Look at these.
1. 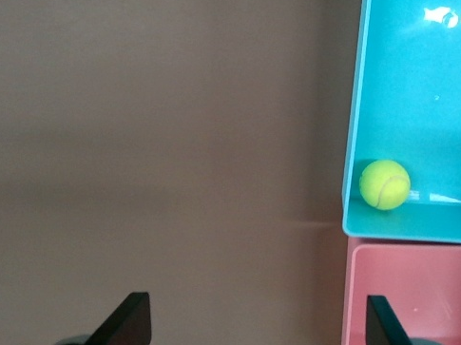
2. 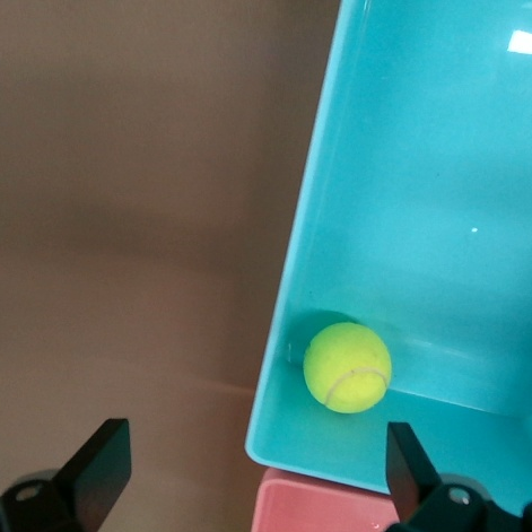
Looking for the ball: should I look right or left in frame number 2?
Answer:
right
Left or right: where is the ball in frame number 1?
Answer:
right
